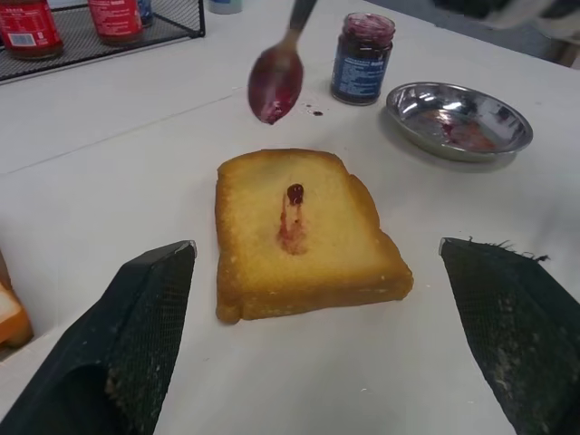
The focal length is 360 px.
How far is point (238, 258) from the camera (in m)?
0.212
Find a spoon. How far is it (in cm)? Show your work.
Pixel: (275, 86)
Edge pixels: (259, 56), (301, 63)
Size in the image = sqrt((301 - 259)^2 + (63 - 56)^2) = 43 px
Real size ≈ 2.3 cm
Distance = focal length * real size / size in the image = 360 * 2.3 / 43 = 19.3 cm
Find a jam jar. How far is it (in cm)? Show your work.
Pixel: (365, 41)
Edge pixels: (336, 54), (386, 63)
Size in the image = sqrt((386 - 336)^2 + (63 - 54)^2) = 51 px
Real size ≈ 5.3 cm
Distance = focal length * real size / size in the image = 360 * 5.3 / 51 = 37.4 cm
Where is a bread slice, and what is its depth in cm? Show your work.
Pixel: (304, 246)
Edge pixels: (218, 240), (378, 218)
Size in the image = sqrt((378 - 218)^2 + (240 - 218)^2) = 162 px
Real size ≈ 10.6 cm
Distance = focal length * real size / size in the image = 360 * 10.6 / 162 = 23.6 cm
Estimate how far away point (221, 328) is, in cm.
19.2
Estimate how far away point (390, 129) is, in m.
0.369
